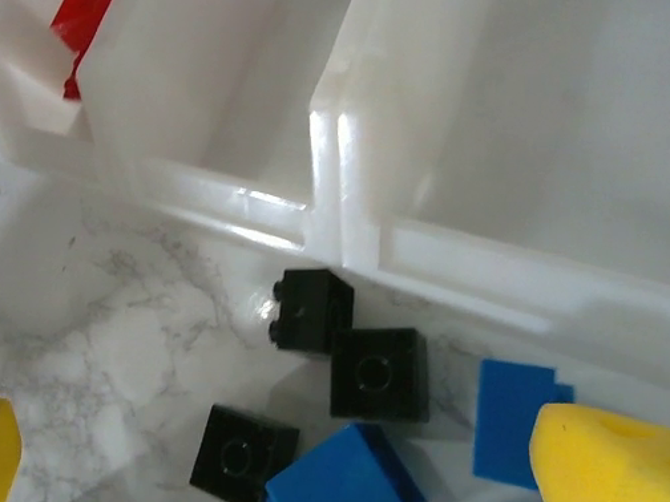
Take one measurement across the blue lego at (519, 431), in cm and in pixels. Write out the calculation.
Real span ~ 3.1 cm
Endpoints: (512, 484), (529, 365)
Span in the image = sqrt((529 - 512)**2 + (484 - 365)**2) = 120 px
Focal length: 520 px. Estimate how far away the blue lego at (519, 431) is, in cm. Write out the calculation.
Depth = focal length * real span / span in the image = 520 * 3.1 / 120 = 13.4 cm
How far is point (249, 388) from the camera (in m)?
0.229
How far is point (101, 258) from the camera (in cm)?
29.6
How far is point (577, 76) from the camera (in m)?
0.208
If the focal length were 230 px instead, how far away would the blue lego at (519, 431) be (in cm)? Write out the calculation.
Depth = focal length * real span / span in the image = 230 * 3.1 / 120 = 5.9 cm
